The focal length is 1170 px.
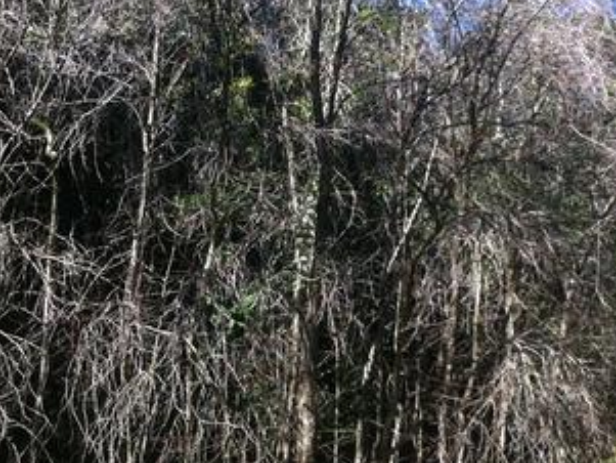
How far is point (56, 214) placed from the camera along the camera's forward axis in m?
9.87

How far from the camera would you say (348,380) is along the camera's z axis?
384 inches

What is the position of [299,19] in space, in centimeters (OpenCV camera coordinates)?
(-6, -169, 930)

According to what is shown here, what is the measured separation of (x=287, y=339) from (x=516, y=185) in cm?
242

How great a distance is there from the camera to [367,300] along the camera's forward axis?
951cm

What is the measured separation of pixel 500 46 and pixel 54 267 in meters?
3.94

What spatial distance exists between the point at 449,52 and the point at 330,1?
40.3 inches

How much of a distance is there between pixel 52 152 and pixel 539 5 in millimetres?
4002

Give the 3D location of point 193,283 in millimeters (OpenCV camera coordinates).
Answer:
(-899, 408, 9257)

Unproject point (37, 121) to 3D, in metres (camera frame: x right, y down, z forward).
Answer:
(-2.18, -0.89, 9.52)

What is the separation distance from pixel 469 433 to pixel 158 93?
377 cm

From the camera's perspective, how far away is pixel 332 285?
8.96 m

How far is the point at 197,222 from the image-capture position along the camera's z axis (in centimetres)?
958

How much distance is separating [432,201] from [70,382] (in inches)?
123

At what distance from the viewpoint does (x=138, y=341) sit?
8656 millimetres

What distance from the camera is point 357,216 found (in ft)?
32.4

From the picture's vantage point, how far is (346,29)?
8936mm

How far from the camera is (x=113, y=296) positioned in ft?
30.7
